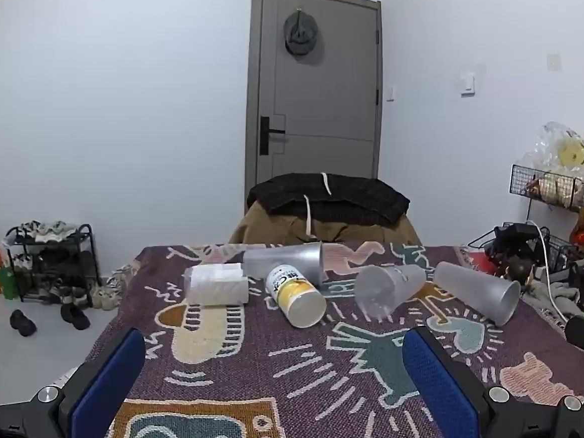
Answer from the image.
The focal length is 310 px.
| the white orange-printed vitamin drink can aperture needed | 58 millimetres |
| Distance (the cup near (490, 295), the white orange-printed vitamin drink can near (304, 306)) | 333 millimetres |
